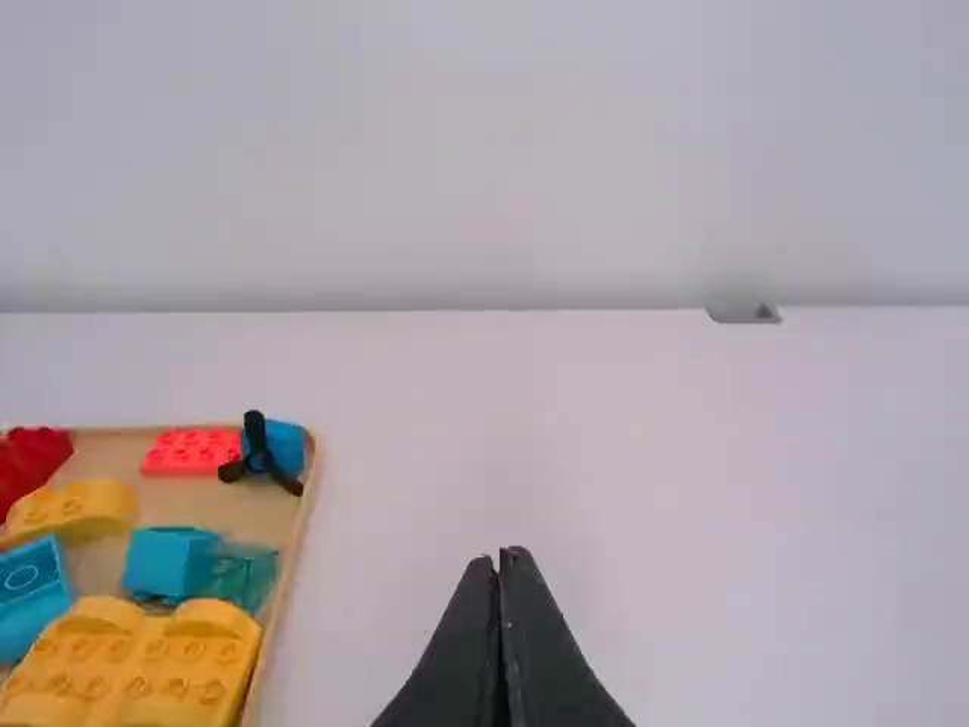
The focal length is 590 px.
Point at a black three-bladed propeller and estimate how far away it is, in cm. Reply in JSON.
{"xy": [258, 458], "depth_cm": 35.4}
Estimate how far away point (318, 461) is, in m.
0.389
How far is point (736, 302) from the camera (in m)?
0.599
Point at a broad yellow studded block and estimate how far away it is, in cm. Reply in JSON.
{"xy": [129, 667], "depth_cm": 24.4}
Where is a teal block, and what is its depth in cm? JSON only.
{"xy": [167, 561], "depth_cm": 28.8}
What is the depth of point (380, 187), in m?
0.533
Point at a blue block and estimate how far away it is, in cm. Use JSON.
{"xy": [283, 443], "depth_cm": 35.8}
